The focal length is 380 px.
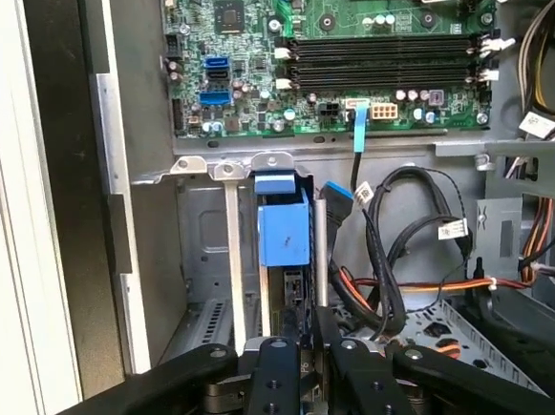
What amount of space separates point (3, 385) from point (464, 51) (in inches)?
19.41

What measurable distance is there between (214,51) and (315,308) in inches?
8.39

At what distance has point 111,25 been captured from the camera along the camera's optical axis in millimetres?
140

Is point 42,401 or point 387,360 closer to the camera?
point 387,360

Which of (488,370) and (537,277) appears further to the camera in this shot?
(537,277)

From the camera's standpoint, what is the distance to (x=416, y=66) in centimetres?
28.2

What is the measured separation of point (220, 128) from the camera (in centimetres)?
29.1

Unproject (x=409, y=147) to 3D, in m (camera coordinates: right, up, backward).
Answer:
(0.108, 0.049, -0.309)

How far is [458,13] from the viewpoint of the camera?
0.28m

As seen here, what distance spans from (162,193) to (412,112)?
0.642 feet

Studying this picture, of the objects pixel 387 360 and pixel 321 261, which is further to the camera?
pixel 321 261

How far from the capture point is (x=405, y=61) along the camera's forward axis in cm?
28.3

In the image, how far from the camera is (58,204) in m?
0.14

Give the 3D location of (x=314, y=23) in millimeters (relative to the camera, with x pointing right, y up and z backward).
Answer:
(28, 137, -282)

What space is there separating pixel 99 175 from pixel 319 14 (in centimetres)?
21.5

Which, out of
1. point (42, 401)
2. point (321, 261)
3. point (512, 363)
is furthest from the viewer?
point (42, 401)

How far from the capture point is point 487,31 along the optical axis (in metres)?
0.27

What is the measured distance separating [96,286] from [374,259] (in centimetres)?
18.6

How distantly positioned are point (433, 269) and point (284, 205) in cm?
21.9

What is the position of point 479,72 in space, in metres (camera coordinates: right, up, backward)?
(0.148, 0.099, -0.276)

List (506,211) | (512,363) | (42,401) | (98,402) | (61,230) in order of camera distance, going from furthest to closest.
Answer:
(42,401)
(506,211)
(512,363)
(61,230)
(98,402)

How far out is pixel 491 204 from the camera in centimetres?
26.2

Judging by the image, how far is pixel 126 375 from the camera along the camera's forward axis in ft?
0.52
